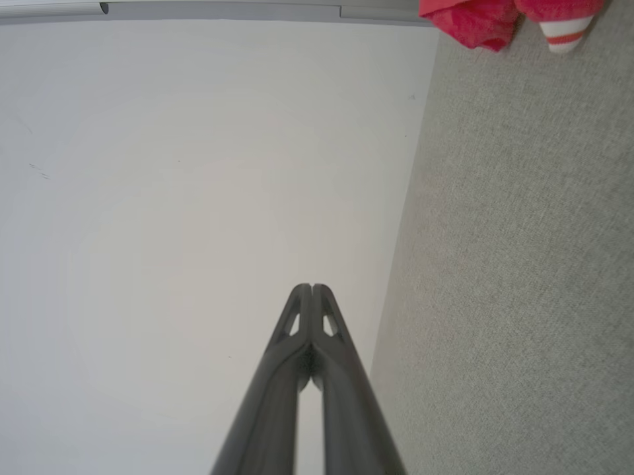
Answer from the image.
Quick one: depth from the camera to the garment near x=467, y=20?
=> The garment near x=467, y=20 lies at roughly 18.1 centimetres from the camera.
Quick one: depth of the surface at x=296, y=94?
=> The surface at x=296, y=94 lies at roughly 49.1 centimetres from the camera.
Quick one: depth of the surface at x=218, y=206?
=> The surface at x=218, y=206 lies at roughly 54.4 centimetres from the camera.
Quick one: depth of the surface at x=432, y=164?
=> The surface at x=432, y=164 lies at roughly 31.2 centimetres from the camera.
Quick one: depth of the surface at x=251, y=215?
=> The surface at x=251, y=215 lies at roughly 55.4 centimetres from the camera.
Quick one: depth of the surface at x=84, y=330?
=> The surface at x=84, y=330 lies at roughly 60.4 centimetres from the camera.
